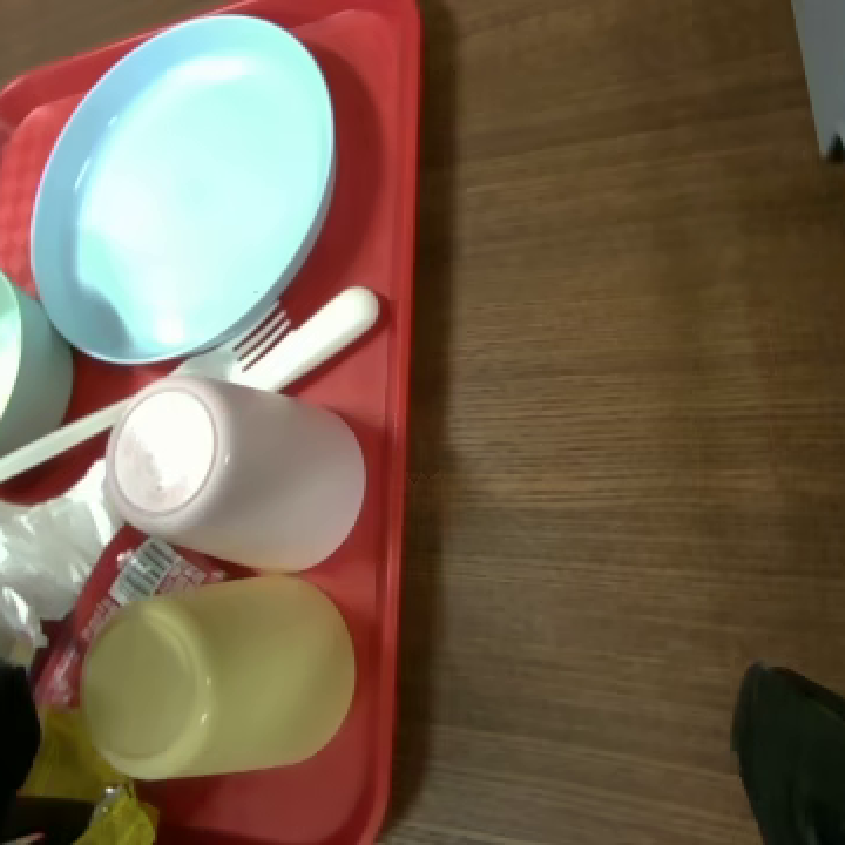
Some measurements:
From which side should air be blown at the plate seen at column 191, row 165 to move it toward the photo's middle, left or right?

left

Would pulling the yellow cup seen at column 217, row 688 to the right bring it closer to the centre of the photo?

yes

